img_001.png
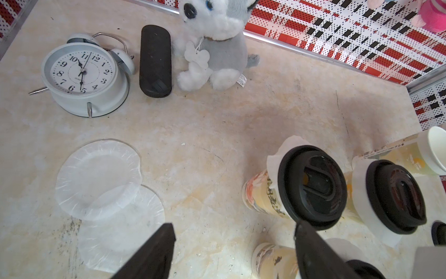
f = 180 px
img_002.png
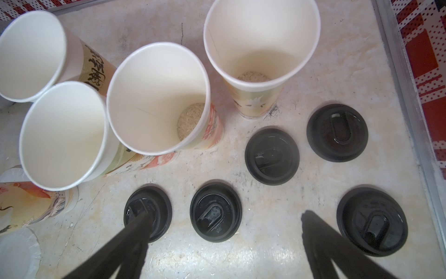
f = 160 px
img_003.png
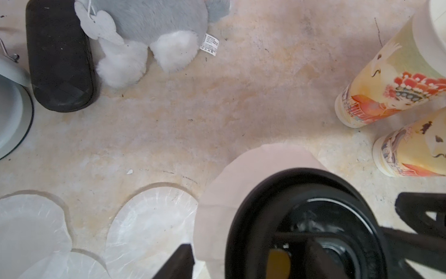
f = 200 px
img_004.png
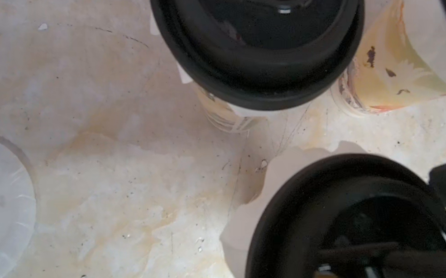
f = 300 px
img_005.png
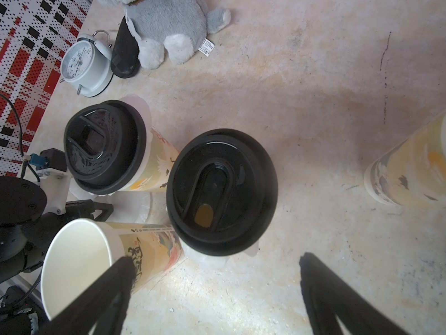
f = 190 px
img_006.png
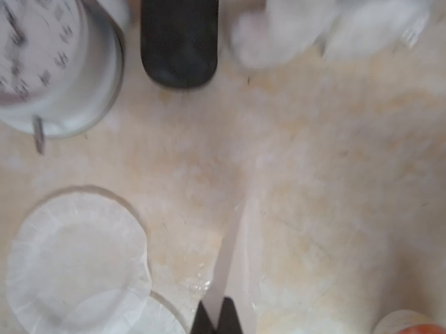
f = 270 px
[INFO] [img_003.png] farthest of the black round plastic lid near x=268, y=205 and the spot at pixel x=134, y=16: the spot at pixel x=134, y=16
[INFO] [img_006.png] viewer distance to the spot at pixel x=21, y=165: 0.223 metres
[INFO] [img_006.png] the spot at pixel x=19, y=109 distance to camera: 0.175 metres
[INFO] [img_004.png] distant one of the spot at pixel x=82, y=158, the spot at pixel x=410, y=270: the spot at pixel x=82, y=158
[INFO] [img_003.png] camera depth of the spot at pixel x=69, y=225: 0.268 metres
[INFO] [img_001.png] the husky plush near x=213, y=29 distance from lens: 0.271 metres
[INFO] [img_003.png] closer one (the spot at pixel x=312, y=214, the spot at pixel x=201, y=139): the spot at pixel x=312, y=214
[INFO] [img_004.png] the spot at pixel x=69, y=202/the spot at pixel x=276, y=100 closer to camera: the spot at pixel x=276, y=100
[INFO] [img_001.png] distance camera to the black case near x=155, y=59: 0.359 metres
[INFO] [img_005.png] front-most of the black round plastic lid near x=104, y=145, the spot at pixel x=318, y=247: the black round plastic lid near x=104, y=145
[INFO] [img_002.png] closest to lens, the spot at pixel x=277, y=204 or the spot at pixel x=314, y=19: the spot at pixel x=314, y=19
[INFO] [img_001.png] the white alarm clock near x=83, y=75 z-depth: 0.309 metres
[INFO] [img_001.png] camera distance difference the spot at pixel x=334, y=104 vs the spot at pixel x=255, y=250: 0.174 metres
